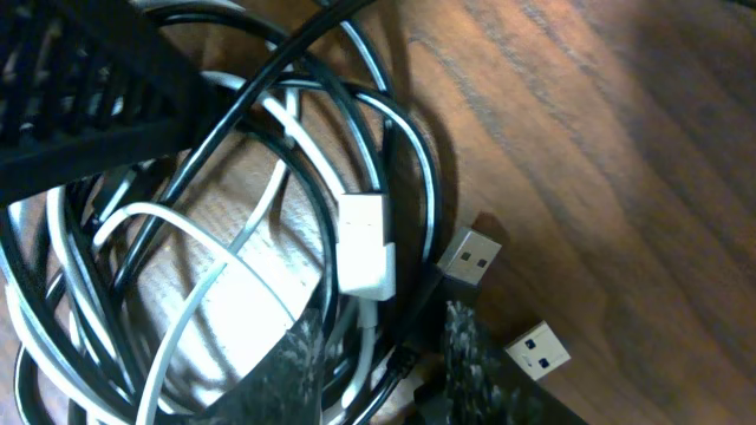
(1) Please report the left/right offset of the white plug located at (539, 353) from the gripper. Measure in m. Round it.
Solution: right: 0.04 m
